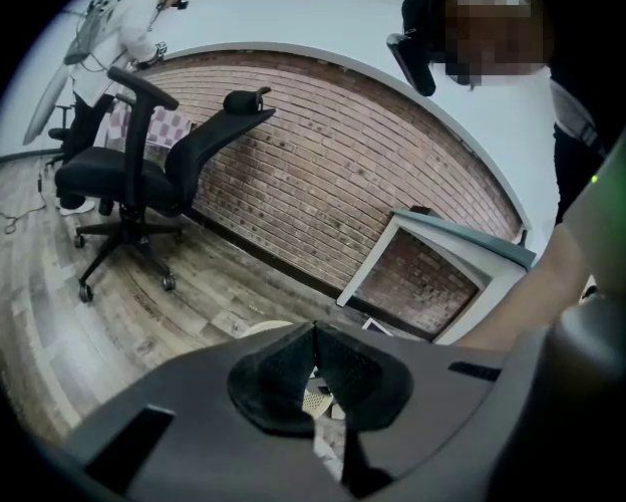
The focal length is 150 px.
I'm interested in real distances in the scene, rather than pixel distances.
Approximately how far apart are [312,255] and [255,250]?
0.423 meters

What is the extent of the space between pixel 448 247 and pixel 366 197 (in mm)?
595

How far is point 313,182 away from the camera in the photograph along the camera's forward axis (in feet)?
2.838

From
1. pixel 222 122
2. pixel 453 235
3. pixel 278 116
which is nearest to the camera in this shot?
pixel 453 235

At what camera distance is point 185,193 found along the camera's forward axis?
501mm

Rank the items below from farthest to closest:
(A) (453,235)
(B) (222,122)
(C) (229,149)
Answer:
(C) (229,149) → (B) (222,122) → (A) (453,235)

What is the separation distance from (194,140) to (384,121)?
106.1 centimetres

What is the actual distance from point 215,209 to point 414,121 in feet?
4.927

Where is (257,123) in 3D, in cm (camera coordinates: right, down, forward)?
(-24.8, -56.2, 52.5)

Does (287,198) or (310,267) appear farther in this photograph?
(310,267)

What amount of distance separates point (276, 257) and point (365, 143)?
3.099ft

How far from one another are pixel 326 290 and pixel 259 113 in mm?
1144

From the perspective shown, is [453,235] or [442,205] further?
[442,205]

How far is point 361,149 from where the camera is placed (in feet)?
2.499

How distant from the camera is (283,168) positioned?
857mm

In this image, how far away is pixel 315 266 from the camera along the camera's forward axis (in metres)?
1.052

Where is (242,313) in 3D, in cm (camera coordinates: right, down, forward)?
(-33.6, 30.1, 65.4)

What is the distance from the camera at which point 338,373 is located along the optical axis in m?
0.078

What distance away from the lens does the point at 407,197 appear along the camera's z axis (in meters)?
0.813

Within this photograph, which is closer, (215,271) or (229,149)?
(215,271)

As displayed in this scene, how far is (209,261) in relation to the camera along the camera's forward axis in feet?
2.654

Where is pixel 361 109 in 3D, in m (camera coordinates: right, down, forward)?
(0.291, -0.841, 0.674)

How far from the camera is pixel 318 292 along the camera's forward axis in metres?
1.097
